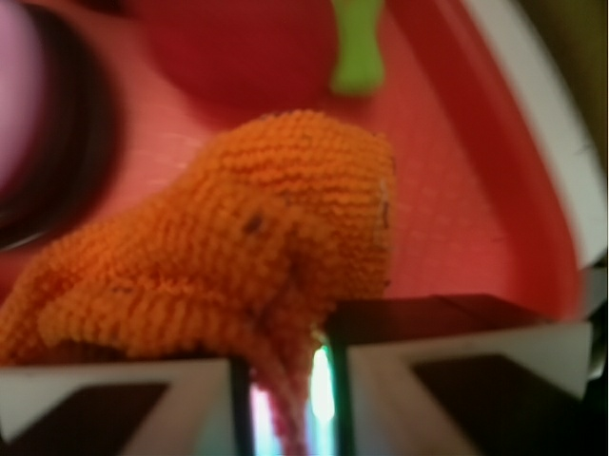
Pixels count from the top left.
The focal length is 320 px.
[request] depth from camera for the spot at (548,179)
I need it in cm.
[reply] 10.9 centimetres
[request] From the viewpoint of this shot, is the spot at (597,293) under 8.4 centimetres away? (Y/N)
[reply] N
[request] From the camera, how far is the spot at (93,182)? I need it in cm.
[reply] 10.9 centimetres
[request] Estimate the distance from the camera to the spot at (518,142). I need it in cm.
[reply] 10.9 centimetres
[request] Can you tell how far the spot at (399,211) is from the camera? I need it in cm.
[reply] 12.0 centimetres
